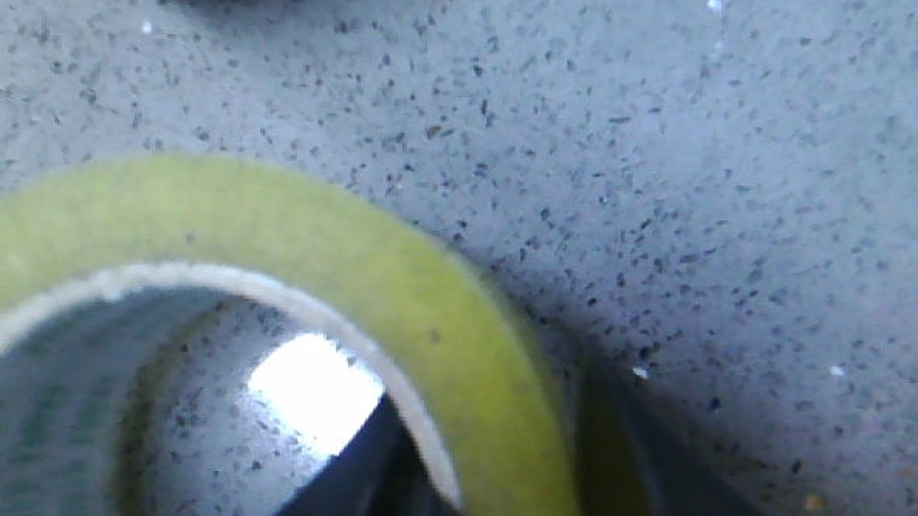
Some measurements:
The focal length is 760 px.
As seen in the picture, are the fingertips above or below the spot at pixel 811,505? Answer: above
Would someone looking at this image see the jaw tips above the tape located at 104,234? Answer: no
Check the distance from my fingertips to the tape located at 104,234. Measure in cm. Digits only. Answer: 6.3
